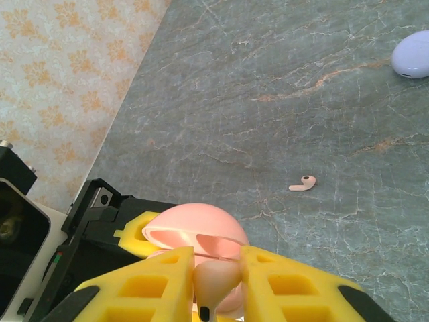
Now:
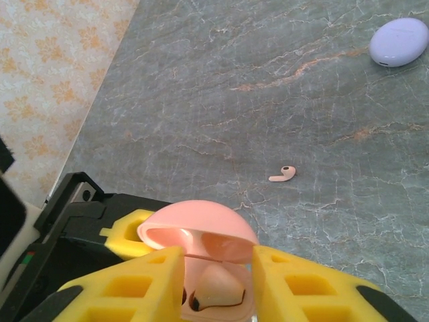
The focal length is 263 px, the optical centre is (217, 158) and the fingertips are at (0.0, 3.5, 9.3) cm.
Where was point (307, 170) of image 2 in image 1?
[327, 180]
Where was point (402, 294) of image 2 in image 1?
[427, 309]
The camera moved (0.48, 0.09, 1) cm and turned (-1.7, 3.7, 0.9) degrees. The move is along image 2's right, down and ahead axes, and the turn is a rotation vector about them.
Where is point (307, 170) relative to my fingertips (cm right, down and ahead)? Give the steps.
Match in image 1: (327, 180)
Lens distortion: small
Corrected for the turn = (327, 180) rotated by (1.7, -3.7, -0.9) degrees = (308, 170)
Parallax in x = 308 - 307 = 1 px, too small to triangulate
Depth ≈ 28.8 cm
Right of the camera = (x - centre x) × depth / focal length = (307 - 217) × 28.8 / 263 = 9.9 cm
Down from the camera = (y - centre y) × depth / focal length = (170 - 158) × 28.8 / 263 = 1.3 cm
From the fingertips = (right, down, depth) - fingertips = (9.9, 1.3, 28.8) - (0.0, 3.5, 9.3) = (9.9, -2.2, 19.5) cm
Would the fingertips close on that exact spot? no
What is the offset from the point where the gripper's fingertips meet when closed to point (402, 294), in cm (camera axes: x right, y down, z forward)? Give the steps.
Match in image 1: (427, 309)
Lens distortion: small
Corrected for the turn = (427, 309) rotated by (1.7, -3.7, -0.9) degrees = (400, 289)
Parallax in y = 289 - 294 = -5 px, too small to triangulate
Depth ≈ 21.6 cm
Right of the camera ≈ 15.4 cm
Down from the camera ≈ 11.3 cm
From the fingertips = (right, down, depth) - fingertips = (15.4, 11.3, 21.6) - (0.0, 3.5, 9.3) = (15.4, 7.8, 12.3) cm
Would the fingertips close on that exact spot? no
